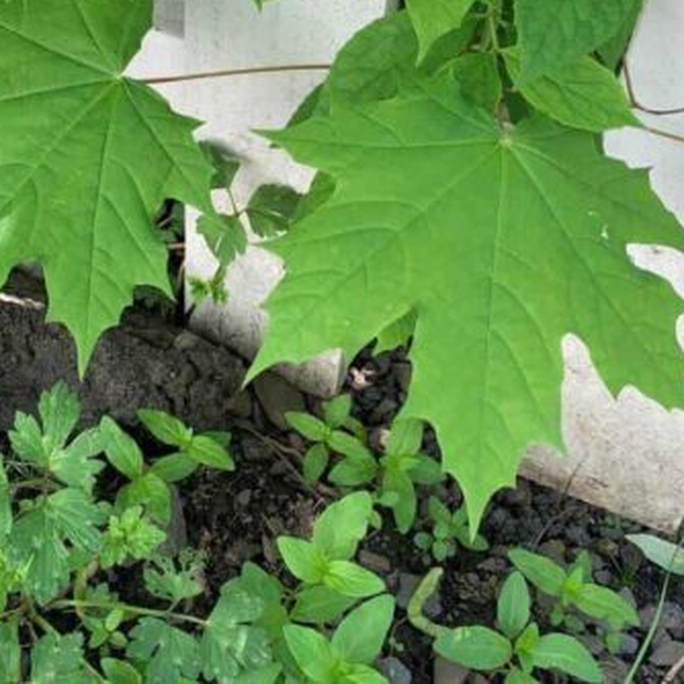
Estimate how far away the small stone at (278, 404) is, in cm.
62.1
